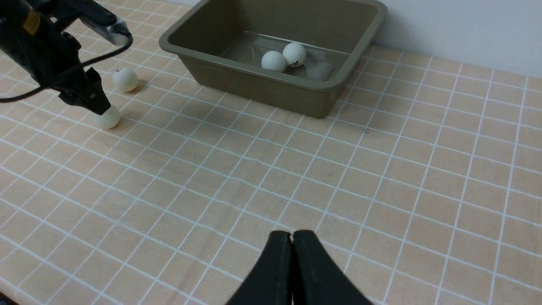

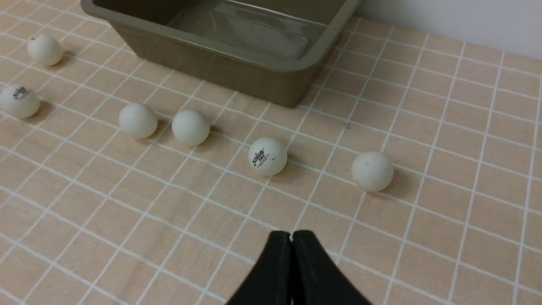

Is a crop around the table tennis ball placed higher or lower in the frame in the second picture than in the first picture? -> Lower.
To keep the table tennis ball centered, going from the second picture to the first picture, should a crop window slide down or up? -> Up.
